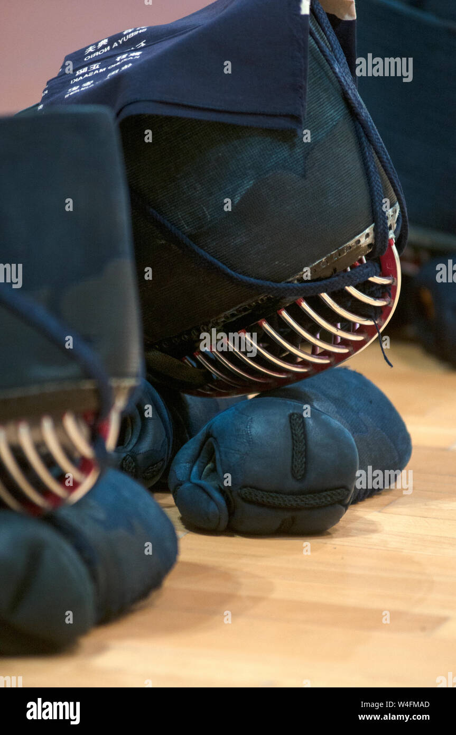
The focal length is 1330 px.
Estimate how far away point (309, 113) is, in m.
1.045
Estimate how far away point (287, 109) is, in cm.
101.7
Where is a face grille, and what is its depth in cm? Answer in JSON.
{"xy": [303, 336], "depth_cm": 109.5}
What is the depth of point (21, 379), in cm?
82.4
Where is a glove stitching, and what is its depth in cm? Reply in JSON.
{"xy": [292, 499], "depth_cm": 106.0}
